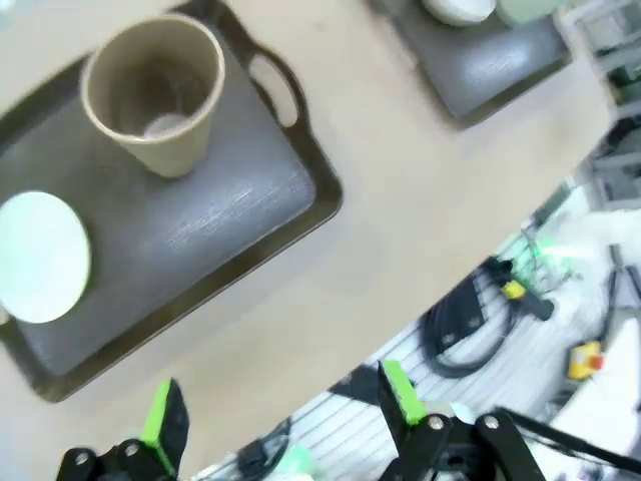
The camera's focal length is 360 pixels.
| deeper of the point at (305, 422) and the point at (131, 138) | the point at (305, 422) |
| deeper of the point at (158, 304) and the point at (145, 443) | the point at (158, 304) |
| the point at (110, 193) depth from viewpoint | 320 millimeters |
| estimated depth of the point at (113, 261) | 322 millimeters |
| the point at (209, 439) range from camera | 351 millimeters |
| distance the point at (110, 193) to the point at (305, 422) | 432 millimeters |
